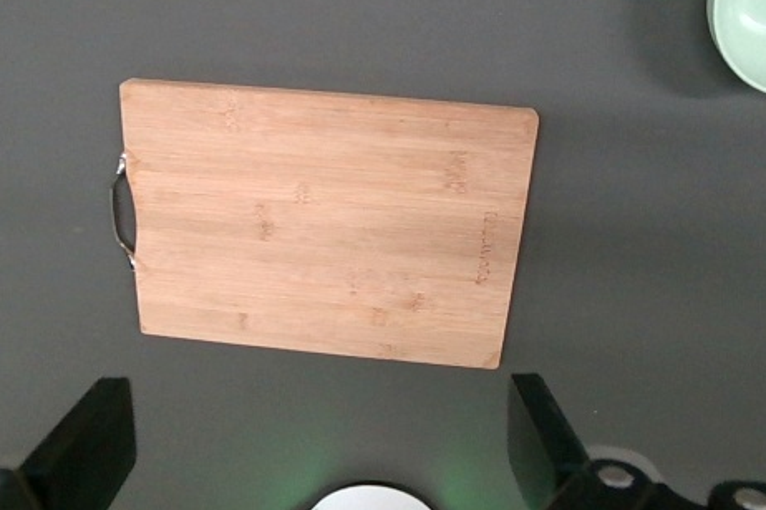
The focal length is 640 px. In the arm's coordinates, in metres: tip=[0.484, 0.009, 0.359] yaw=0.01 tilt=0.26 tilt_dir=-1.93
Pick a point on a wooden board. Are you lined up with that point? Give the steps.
Wooden board: at (337, 224)
Going straight down, the gripper lands at: (393, 104)
Error right in the image ≈ -0.047 m
Error up in the image ≈ -0.102 m
Image right, in the arm's axes = (cos(yaw), sin(yaw)) = (cos(0.01), sin(0.01)) = (1.000, 0.010)
Image up, in the arm's axes = (-sin(yaw), cos(yaw)) = (-0.010, 1.000)
Move = error right * image right + error up * image up = -0.047 * (1.000, 0.010) + (-0.102) * (-0.010, 1.000) = (-0.046, -0.102) m
Target = tip + move = (0.484, 0.009) + (-0.046, -0.102) = (0.438, -0.093) m
Length of the move = sqrt((-0.046)^2 + (-0.102)^2) = 0.112 m
Lined up (within 0.02 m)? 0.112 >= 0.02, so no
